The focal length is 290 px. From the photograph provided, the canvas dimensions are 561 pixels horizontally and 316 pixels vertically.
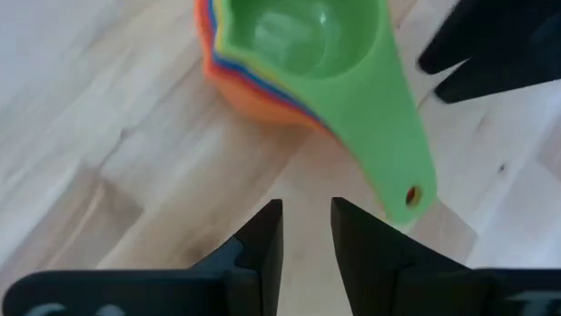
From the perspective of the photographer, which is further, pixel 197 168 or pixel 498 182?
pixel 498 182

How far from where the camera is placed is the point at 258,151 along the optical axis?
0.17 metres

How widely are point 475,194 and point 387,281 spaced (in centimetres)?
17.9

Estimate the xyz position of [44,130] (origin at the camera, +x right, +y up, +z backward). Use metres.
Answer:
(-0.116, 0.014, -0.142)

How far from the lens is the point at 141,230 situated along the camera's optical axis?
0.15 metres

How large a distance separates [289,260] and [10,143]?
0.497 feet

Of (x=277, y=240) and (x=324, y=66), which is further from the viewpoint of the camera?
(x=324, y=66)

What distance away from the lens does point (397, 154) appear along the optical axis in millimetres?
125

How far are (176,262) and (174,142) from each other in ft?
0.21

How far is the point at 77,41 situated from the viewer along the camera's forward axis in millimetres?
150

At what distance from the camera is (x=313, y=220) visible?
17.3 cm

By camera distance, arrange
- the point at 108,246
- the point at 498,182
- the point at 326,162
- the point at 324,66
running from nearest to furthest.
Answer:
the point at 324,66 < the point at 108,246 < the point at 326,162 < the point at 498,182

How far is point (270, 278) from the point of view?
68 mm

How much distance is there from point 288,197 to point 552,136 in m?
0.21

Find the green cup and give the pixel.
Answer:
(295, 39)

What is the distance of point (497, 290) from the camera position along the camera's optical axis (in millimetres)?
35

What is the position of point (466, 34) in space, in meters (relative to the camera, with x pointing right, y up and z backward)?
(0.080, 0.053, -0.127)

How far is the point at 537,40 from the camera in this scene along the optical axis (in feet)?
0.32
